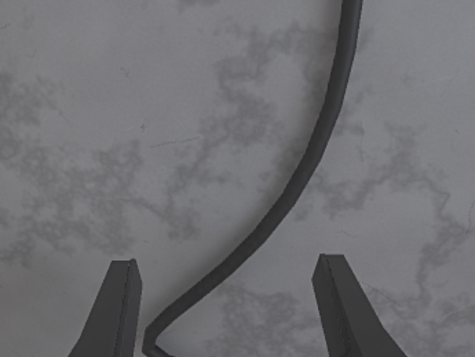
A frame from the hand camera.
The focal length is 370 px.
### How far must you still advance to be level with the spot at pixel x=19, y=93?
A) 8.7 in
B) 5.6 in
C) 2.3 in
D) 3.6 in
C)

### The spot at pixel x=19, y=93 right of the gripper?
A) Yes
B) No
B)

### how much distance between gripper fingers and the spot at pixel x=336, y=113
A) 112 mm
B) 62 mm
B)

